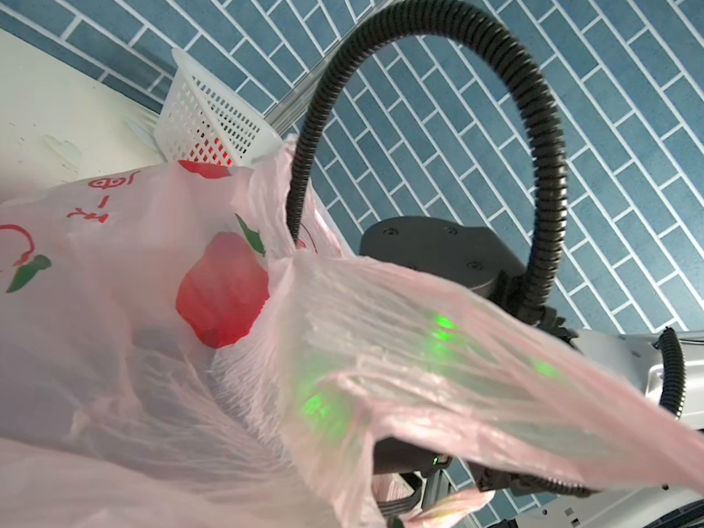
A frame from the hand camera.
For the surface at column 112, row 44 versus the surface at column 5, row 99, closer to the camera is the surface at column 5, row 99.
From the camera's viewpoint, the closer of the surface at column 686, row 264 and the surface at column 388, row 522 is the surface at column 388, row 522.
From the lens, the surface at column 105, row 114 is about 20.3 inches away.
In this image, the depth of the surface at column 225, row 20 is roughly 23.9 inches.
The actual distance between the surface at column 225, row 20 and the surface at column 5, row 99 is close to 12.5 inches.
Straight-line distance, the surface at column 591, row 162 to the surface at column 686, row 264: 8.8 inches.
The 3D distance between the surface at column 388, row 522 and the surface at column 112, row 44 comes to 25.0 inches.
